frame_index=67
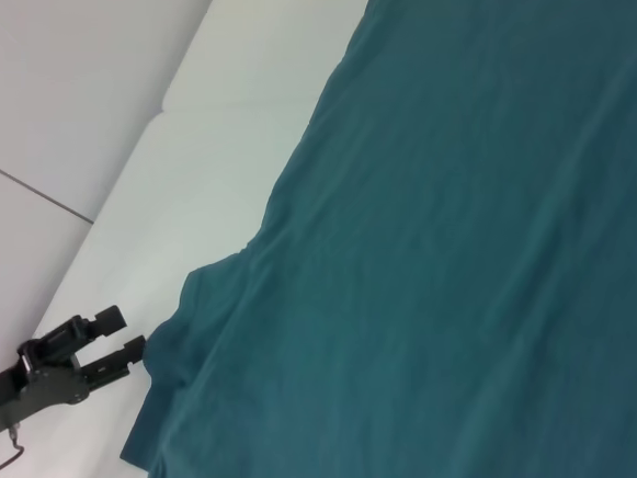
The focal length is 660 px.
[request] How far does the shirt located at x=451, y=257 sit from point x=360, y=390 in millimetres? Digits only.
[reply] 100
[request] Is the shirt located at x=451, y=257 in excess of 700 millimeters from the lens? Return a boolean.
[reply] False
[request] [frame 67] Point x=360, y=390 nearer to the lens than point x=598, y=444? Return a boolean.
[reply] False
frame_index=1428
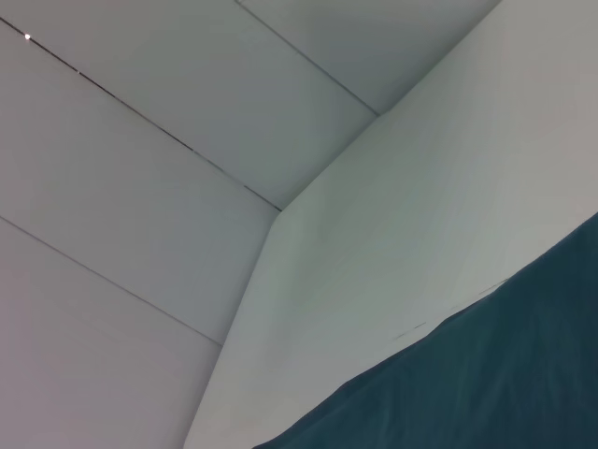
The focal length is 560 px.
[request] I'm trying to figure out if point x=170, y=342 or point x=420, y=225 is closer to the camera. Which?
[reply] point x=420, y=225
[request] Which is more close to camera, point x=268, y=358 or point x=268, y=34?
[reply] point x=268, y=358
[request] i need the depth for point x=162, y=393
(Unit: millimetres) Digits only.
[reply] 985
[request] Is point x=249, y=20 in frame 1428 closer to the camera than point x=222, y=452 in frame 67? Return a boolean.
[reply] False
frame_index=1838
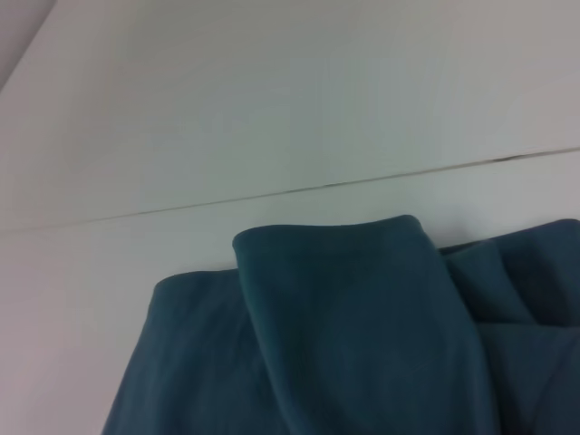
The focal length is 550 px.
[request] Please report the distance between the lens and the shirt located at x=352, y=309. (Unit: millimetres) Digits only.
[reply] 248
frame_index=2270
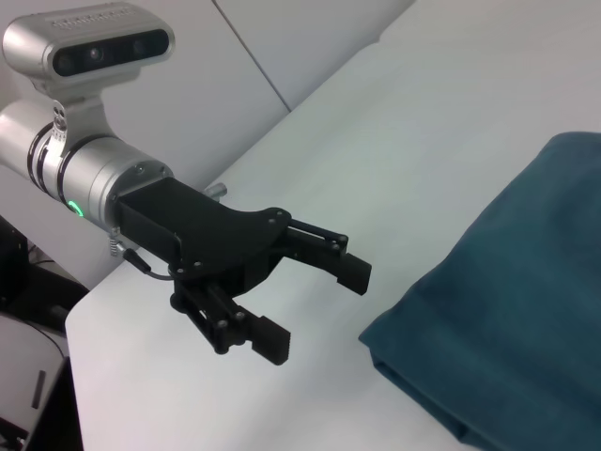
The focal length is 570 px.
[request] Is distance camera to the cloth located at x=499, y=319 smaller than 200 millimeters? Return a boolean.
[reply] False
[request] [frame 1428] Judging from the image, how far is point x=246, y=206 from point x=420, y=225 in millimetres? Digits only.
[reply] 680
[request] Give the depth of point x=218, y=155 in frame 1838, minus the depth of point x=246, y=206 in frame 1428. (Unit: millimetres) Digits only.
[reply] -841
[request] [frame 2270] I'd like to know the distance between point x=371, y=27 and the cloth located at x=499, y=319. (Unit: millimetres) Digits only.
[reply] 641
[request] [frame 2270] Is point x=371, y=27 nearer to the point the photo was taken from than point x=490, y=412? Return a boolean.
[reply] False
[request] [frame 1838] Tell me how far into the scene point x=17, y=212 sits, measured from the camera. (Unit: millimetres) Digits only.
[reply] 566
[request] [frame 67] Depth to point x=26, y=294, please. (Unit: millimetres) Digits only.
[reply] 779
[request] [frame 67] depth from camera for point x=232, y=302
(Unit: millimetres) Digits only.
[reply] 535
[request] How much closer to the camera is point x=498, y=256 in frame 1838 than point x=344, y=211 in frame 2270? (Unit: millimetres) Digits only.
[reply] 317
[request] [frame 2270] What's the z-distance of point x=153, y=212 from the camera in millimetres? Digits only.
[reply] 340
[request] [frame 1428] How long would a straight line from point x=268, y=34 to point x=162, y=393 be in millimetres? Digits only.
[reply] 657
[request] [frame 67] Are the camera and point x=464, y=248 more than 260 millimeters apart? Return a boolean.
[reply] True
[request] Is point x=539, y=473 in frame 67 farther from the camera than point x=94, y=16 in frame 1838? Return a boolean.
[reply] False
